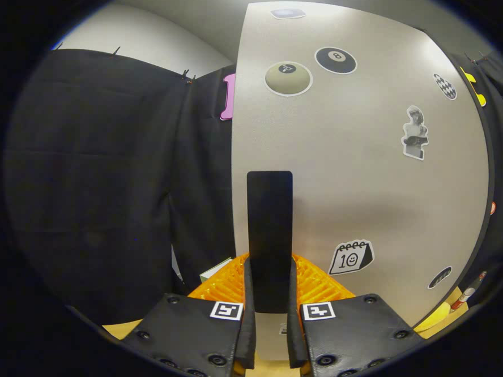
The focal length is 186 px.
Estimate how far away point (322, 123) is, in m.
0.174
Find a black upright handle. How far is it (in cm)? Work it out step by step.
Position in the image: (270, 235)
Opposite edges: (248, 242), (292, 242)
Size in pixels = 292 - 248 = 44 px
Real size ~ 3.3 cm
Depth = focal length * real size / size in pixels = 186 * 3.3 / 44 = 13.9 cm
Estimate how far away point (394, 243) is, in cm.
16.7
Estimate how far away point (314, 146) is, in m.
0.174
